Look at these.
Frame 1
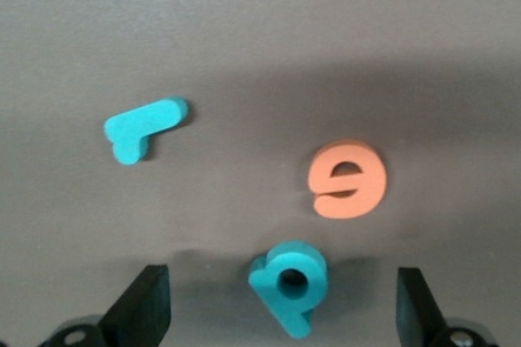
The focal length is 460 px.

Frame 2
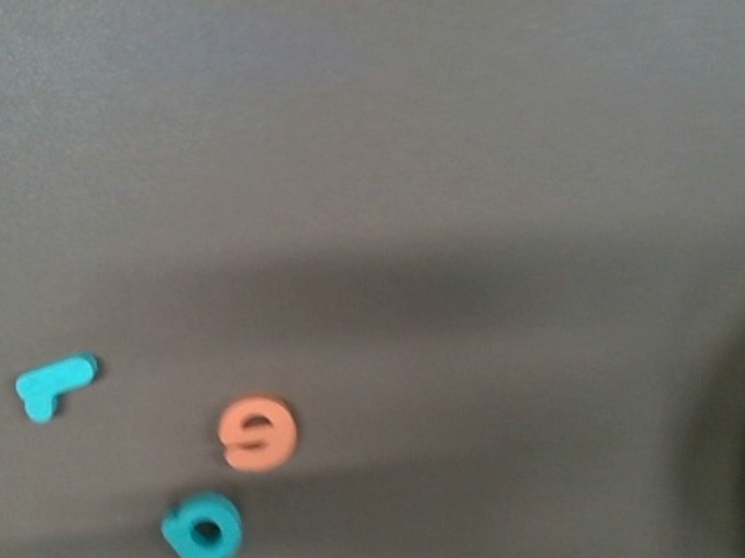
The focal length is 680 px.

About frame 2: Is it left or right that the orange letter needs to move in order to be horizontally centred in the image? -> Right
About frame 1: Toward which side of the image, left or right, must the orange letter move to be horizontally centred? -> Left
